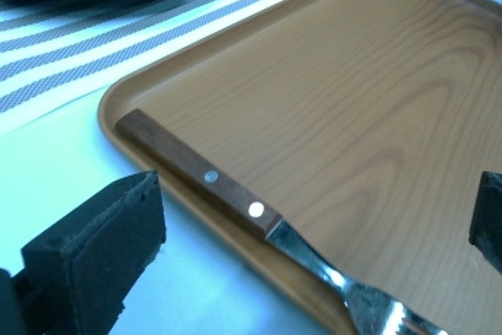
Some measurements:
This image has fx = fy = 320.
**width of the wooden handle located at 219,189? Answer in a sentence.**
I'd say 1.5 cm.

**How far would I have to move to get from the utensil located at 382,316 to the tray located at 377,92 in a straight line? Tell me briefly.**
About 15.1 cm.

